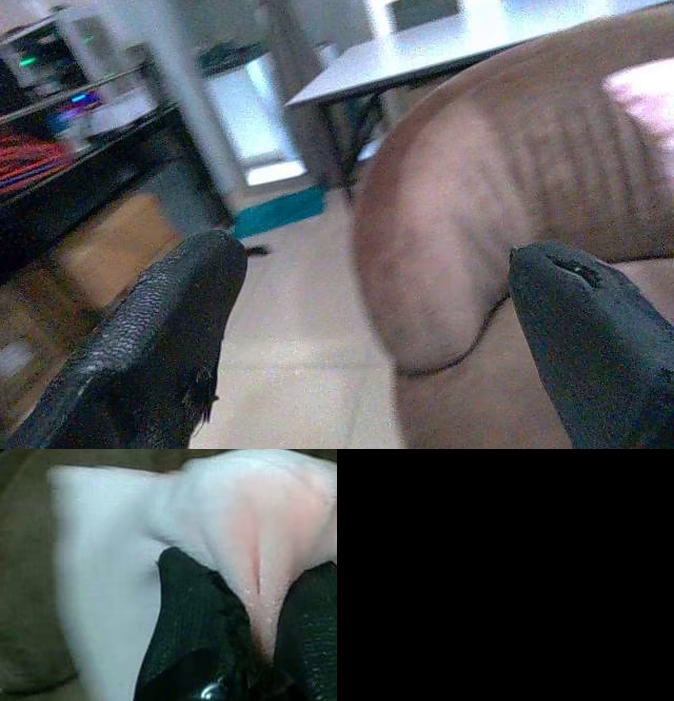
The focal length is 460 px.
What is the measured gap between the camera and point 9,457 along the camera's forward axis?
62.0cm

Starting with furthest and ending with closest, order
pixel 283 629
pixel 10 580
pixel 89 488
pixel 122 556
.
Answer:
pixel 10 580 → pixel 89 488 → pixel 122 556 → pixel 283 629

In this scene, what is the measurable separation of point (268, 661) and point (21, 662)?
1.941ft

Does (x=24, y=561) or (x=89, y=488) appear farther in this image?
(x=24, y=561)

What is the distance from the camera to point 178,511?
87 millimetres

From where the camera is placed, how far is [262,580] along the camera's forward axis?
70mm

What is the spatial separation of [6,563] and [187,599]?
552 mm

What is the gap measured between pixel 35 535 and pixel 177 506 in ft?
1.757

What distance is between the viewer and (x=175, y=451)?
622 mm

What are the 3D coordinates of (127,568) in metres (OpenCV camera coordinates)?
(-0.010, -0.002, 0.120)

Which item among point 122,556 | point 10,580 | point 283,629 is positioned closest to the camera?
point 283,629

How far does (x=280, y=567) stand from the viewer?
2.78 inches

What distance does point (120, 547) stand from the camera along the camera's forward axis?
0.125 m

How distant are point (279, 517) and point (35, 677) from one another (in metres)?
0.612

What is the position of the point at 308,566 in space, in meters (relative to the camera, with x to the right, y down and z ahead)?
(0.023, -0.001, 0.075)

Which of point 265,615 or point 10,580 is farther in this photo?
point 10,580

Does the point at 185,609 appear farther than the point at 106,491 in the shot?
No

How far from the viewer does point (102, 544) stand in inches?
5.35

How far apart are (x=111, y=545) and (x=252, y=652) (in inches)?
2.91

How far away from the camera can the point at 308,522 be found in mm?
75

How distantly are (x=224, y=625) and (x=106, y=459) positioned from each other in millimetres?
586

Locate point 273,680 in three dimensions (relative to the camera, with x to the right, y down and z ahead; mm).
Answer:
(15, 15, 65)

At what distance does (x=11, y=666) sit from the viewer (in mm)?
616
